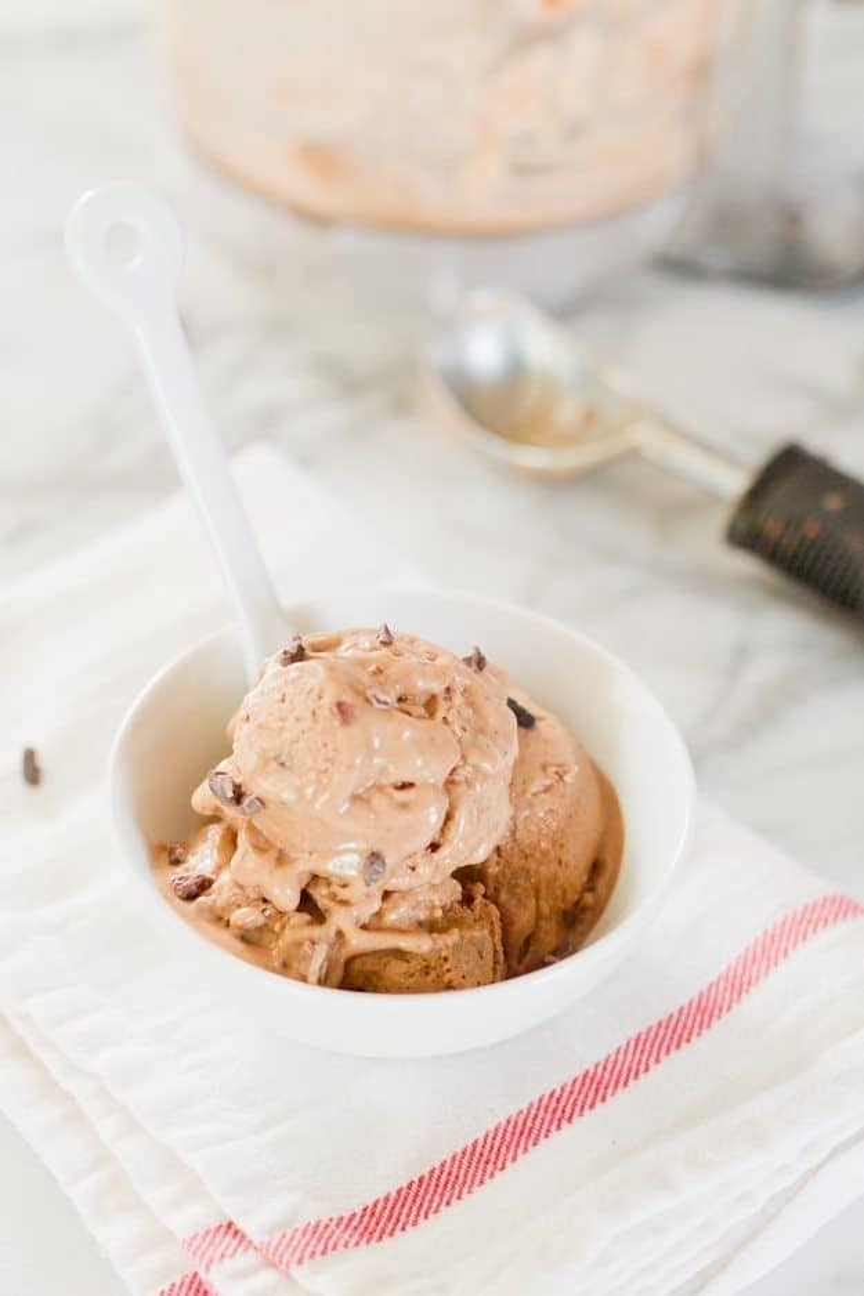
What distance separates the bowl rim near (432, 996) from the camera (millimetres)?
I'd say 446 millimetres.

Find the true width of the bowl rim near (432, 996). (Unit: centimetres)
Close to 11.2 centimetres.

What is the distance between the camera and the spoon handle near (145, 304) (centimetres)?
Approximately 49.4 centimetres.

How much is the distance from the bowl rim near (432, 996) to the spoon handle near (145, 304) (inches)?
It comes to 6.2 inches.

